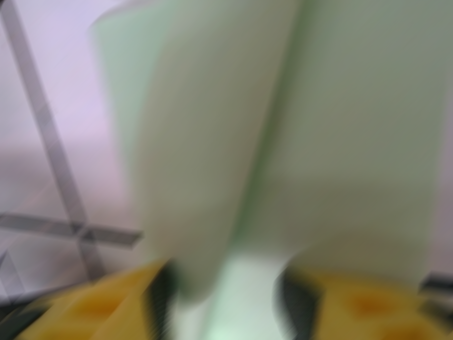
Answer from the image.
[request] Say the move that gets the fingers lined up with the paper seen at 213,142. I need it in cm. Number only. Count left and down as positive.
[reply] 0.5, -4.7
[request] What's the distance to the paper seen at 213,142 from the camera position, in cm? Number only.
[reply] 7.4
